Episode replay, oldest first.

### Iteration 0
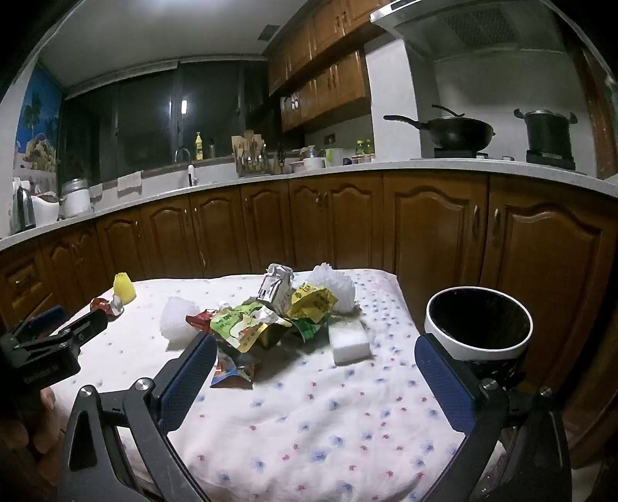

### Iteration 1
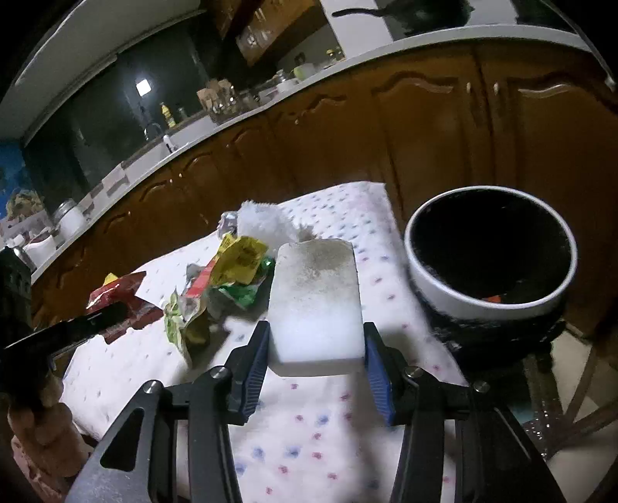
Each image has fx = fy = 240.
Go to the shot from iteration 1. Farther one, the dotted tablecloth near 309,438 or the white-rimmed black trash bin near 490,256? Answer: white-rimmed black trash bin
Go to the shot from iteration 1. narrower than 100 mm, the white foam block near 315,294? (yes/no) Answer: Yes.
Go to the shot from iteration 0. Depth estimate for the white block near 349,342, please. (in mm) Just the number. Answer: 300
